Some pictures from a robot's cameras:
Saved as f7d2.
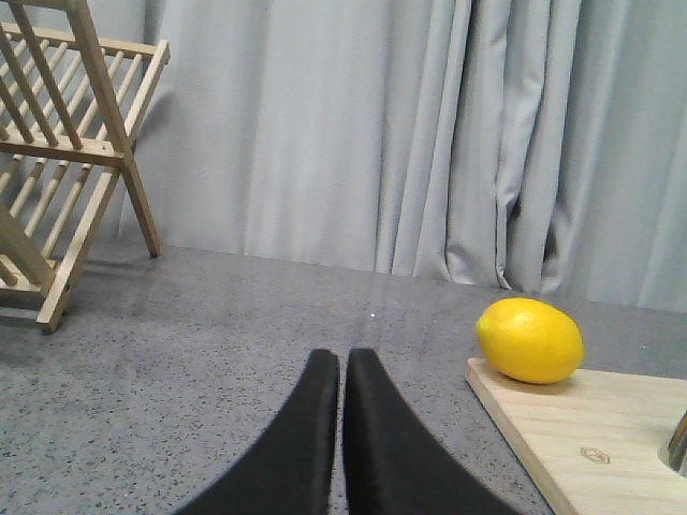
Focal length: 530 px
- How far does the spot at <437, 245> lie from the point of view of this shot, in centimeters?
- I'd say 77.9cm.
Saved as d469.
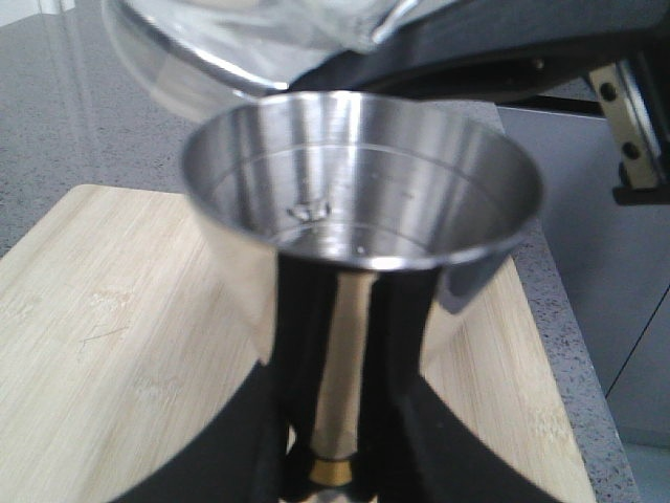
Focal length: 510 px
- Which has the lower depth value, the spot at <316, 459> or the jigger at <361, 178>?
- The spot at <316, 459> is closer to the camera.
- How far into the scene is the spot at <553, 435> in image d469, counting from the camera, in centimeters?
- 21.0cm, roughly.
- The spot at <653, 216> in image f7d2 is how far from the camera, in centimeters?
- It's roughly 79.6cm from the lens.
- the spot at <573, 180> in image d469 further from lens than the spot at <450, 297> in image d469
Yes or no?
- yes
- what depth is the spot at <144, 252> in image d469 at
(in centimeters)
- Somewhere near 28.7cm.
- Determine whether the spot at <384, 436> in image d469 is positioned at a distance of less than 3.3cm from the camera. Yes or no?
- no
